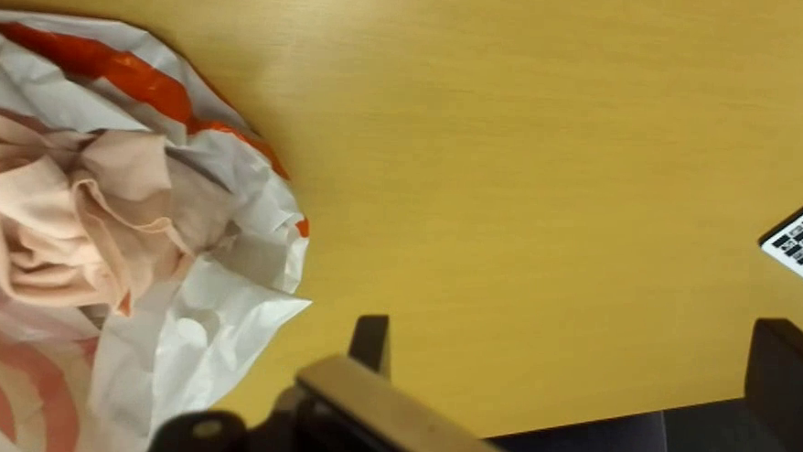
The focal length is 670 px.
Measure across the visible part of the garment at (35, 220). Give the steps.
True size ≈ 9.9 cm
Opposite edges: (20, 299), (52, 131)
Size in the image = √((52 − 20)² + (299 − 131)²) = 171 px
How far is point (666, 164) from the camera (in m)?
0.614
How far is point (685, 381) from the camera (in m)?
1.020
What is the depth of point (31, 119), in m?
0.352
